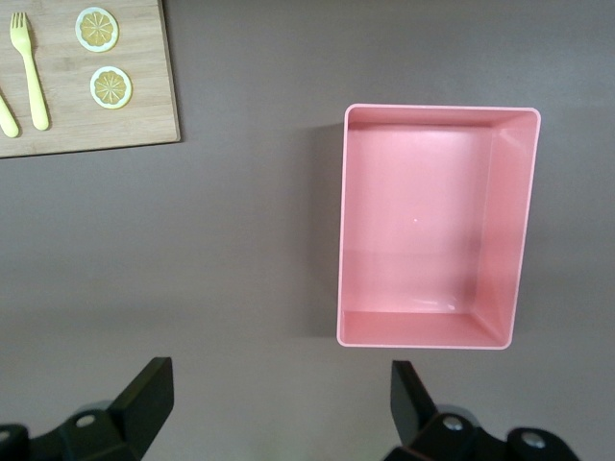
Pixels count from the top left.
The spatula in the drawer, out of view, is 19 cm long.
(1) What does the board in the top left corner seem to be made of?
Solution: It seems to be made of light-coloured wood.
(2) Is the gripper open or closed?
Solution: The gripper is open, with a wide gap between its two fingers.
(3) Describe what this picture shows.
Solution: An empty pink container sits on a grey surface, with a board holding yellow cutlery and two citrus slices in the top left corner and two black gripper fingers at the bottom.
(4) what is the distance from camera to pixel (86,319) minus the distance to pixel (482,19)
Solution: Approx. 93 mm.
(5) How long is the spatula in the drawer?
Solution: 19 cm
